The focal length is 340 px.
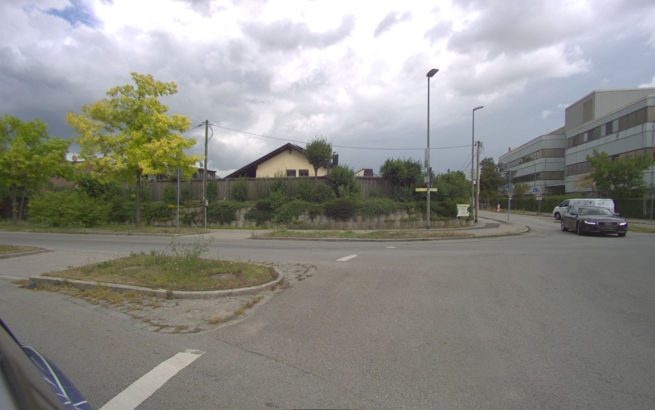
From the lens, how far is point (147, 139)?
1623cm

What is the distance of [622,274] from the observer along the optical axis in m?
6.35

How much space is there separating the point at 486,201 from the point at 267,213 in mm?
63822

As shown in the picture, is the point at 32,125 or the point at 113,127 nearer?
the point at 113,127

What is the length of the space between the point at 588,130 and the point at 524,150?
3063 centimetres

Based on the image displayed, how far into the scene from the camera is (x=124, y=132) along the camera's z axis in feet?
52.9

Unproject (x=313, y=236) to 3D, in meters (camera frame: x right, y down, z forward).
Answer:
(-0.37, 1.25, 13.20)

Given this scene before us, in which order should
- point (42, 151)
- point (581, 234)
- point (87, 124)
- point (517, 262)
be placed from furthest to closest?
point (42, 151)
point (581, 234)
point (87, 124)
point (517, 262)

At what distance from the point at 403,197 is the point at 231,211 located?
34.9 feet

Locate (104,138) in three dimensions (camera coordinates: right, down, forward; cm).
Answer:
(-979, -284, 1526)

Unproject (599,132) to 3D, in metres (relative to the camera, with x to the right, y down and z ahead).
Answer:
(37.96, -9.55, 46.62)

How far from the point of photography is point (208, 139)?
21.5 meters

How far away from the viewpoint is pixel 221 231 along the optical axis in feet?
55.6

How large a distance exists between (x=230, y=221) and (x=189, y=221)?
303 cm

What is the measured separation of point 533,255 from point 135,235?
1453 cm

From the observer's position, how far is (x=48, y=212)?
1755 cm

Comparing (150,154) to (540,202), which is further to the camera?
(540,202)

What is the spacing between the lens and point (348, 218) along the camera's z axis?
19.0m

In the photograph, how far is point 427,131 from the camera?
18.3 meters

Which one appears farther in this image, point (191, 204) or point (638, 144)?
point (638, 144)

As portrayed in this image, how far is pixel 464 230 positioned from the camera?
16.7 meters

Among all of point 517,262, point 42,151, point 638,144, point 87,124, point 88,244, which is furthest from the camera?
point 638,144

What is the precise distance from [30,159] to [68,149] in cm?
186
